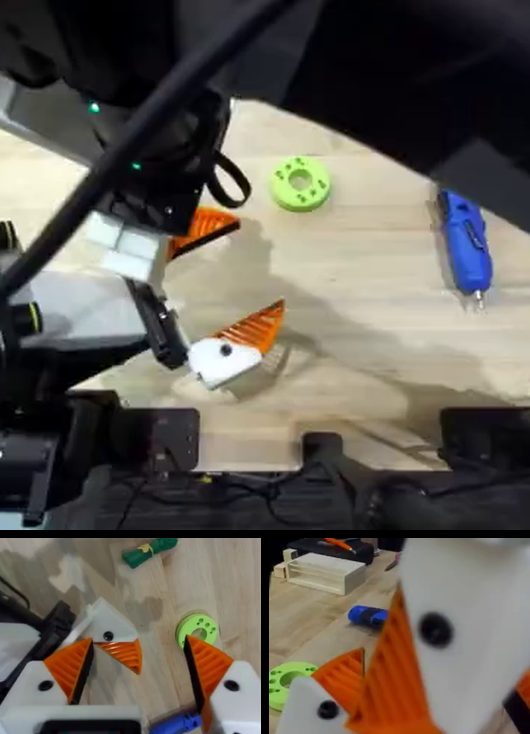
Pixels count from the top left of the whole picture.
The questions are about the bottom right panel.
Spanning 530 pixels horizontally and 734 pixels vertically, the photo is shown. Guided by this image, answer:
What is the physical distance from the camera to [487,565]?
70 millimetres

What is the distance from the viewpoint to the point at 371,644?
0.499 m

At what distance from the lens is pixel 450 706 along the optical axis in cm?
9.1

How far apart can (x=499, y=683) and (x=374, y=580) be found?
2.354 feet

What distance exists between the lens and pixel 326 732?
0.100 meters

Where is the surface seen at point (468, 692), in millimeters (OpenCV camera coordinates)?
(21, 17, 86)

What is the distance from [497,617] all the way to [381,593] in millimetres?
634

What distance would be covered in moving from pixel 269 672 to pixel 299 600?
0.293m

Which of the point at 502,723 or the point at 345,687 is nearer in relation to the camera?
the point at 345,687

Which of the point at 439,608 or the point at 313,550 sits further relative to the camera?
the point at 313,550

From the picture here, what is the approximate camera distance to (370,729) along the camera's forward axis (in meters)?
0.126

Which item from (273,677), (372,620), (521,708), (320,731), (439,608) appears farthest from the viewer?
(372,620)

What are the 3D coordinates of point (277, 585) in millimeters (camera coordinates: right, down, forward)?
(-323, -135, 690)

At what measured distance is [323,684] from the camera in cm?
17.1

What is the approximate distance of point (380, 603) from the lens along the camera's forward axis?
0.648 metres

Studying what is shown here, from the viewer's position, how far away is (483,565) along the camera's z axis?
2.77 inches

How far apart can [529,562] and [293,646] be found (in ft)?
1.518
